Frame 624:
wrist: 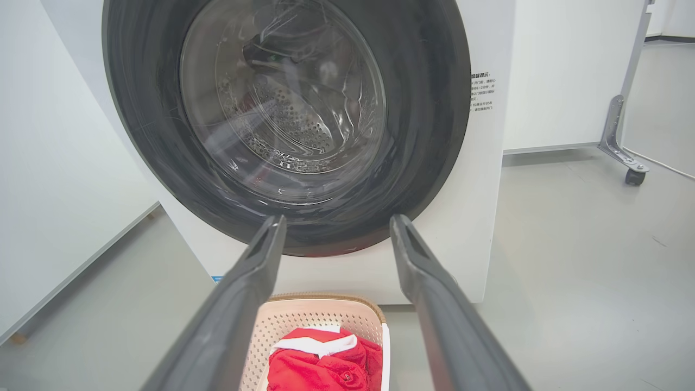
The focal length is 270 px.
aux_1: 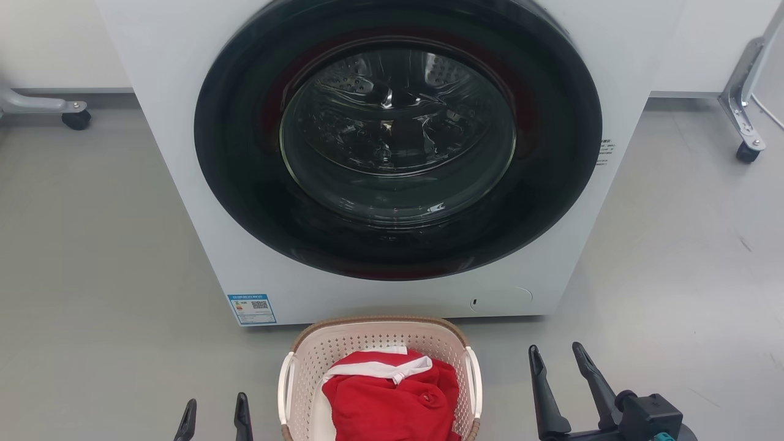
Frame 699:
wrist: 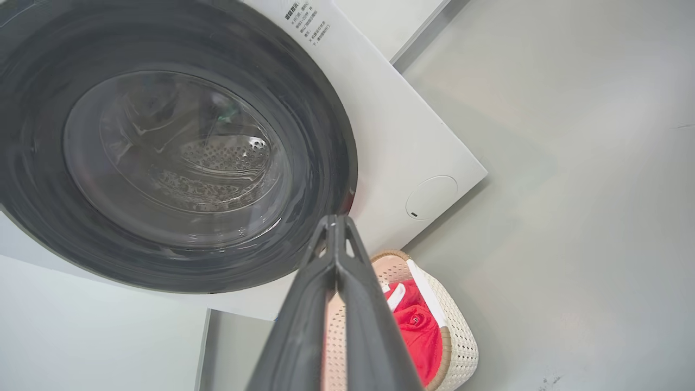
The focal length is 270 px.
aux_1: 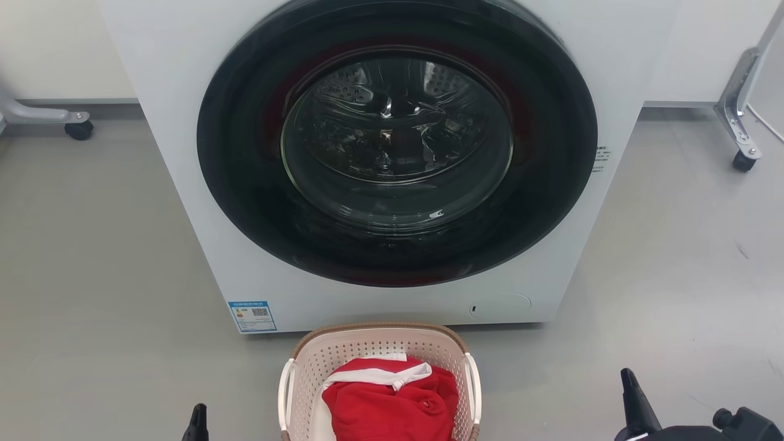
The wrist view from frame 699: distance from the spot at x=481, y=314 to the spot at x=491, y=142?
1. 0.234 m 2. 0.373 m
2. 0.373 m
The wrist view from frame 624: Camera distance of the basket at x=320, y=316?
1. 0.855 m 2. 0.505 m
2. 0.505 m
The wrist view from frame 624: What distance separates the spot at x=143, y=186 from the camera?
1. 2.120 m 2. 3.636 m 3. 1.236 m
3. 1.236 m
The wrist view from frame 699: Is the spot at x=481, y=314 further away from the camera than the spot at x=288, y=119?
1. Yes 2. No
1. Yes
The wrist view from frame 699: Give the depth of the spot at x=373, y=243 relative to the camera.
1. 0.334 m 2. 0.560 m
2. 0.560 m
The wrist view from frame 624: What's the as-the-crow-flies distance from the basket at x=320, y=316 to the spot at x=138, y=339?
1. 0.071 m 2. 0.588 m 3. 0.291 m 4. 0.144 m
2. 0.588 m
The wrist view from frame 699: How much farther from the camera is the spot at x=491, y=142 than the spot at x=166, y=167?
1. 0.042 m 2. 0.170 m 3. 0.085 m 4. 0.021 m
2. 0.170 m
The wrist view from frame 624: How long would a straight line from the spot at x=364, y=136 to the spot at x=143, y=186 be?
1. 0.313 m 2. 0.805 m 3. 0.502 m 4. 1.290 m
4. 1.290 m
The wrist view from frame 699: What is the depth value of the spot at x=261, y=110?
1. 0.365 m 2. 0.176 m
1. 0.365 m
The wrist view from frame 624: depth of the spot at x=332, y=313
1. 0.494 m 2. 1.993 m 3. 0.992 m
1. 0.494 m
